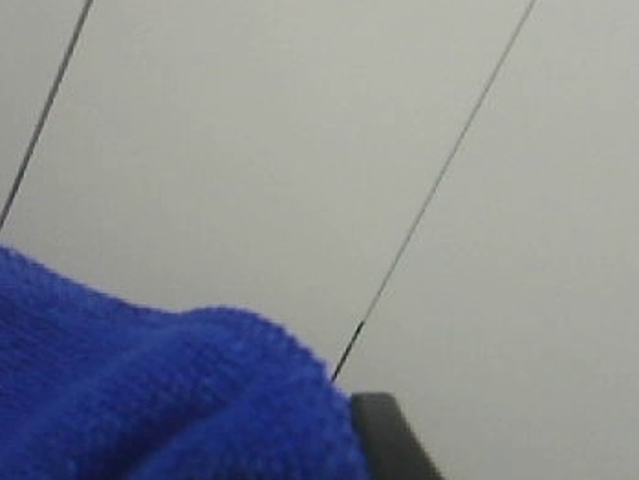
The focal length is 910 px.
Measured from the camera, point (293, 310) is seventy-nine centimetres away.
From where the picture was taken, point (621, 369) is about seventy-six centimetres away.
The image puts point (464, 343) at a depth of seventy-eight centimetres.
